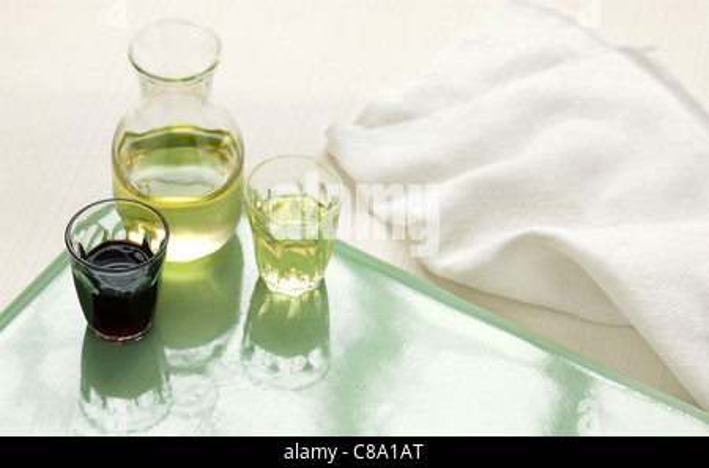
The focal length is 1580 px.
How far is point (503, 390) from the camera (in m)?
0.92
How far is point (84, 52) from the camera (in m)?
1.18
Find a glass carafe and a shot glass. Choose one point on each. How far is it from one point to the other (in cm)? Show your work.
Glass carafe: at (181, 139), depth ≈ 94.1 cm
Shot glass: at (117, 265), depth ≈ 92.0 cm
Difference across the image ≈ 8.3 cm
Depth difference = 94.1 − 92.0 = 2.1 cm
Straight-line distance = √(difference across the image² + depth difference²) = √(8.3² + 2.1²) = 8.6 cm
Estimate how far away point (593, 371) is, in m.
0.94
